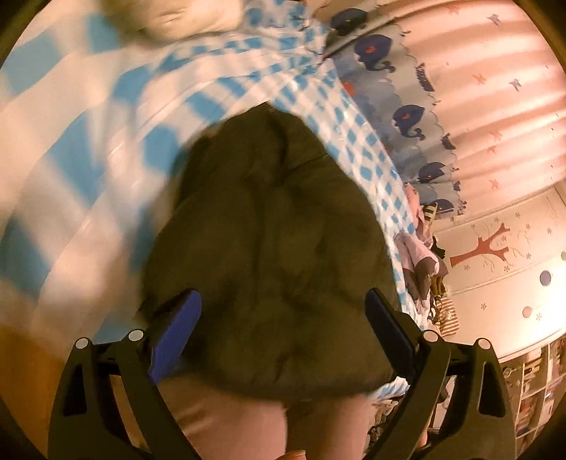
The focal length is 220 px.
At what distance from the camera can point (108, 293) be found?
117 millimetres

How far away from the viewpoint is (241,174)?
0.201 metres

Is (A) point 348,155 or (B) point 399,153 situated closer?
(A) point 348,155

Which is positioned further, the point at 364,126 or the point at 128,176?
the point at 364,126

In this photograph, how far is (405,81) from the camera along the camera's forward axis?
784 mm

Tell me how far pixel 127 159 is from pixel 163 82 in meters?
0.113

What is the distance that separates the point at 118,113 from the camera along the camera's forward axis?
129 millimetres

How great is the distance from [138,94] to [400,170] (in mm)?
1396

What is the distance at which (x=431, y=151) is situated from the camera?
3.372 feet

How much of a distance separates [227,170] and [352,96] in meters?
1.078

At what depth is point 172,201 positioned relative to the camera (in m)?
0.174

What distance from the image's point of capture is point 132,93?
138 millimetres

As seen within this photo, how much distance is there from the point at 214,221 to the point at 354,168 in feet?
2.265

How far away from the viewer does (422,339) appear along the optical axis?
66mm

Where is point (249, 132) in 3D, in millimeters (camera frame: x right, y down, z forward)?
(-36, -114, 232)

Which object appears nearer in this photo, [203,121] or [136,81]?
[136,81]

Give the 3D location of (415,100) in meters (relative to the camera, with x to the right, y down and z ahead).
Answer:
(0.715, -0.696, 0.852)

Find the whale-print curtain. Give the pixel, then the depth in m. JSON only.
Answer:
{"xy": [399, 105], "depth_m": 0.907}

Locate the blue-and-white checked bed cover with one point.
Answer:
(88, 141)

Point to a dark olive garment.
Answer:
(268, 212)

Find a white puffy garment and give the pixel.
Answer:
(184, 17)
